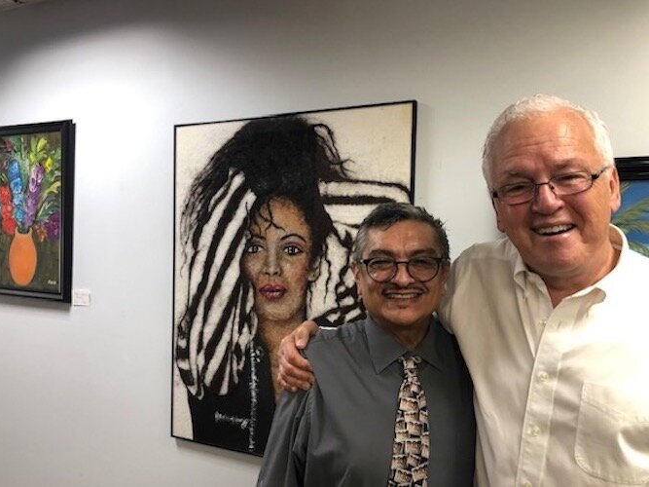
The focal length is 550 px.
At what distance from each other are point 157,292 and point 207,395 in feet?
1.60

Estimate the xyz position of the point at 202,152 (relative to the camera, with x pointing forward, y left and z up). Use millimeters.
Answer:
(2147, 477, 356)

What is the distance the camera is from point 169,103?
2276 mm

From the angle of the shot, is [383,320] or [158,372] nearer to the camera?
[383,320]

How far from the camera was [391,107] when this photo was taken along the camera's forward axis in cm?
180

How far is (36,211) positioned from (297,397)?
1.94 m

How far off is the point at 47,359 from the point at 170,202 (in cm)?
108

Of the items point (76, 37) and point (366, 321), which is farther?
point (76, 37)

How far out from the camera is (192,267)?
2.19 metres

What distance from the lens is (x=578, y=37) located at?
62.2 inches

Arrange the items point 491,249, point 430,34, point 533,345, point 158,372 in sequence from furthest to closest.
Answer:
point 158,372 → point 430,34 → point 491,249 → point 533,345

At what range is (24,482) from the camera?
2.72 metres

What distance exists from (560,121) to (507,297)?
1.32ft

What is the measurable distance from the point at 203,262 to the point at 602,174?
150 cm

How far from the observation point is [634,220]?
4.95 feet

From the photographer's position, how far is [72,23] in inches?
99.7

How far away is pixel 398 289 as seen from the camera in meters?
1.22

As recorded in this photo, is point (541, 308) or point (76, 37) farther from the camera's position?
point (76, 37)

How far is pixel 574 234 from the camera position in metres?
1.06

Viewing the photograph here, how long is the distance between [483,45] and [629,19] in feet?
1.28

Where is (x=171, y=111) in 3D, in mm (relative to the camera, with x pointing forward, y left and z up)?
(2271, 634, 547)

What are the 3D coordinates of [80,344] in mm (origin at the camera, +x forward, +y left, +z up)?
(2528, 1132, -467)

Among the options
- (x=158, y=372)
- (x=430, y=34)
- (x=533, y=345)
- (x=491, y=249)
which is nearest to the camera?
(x=533, y=345)
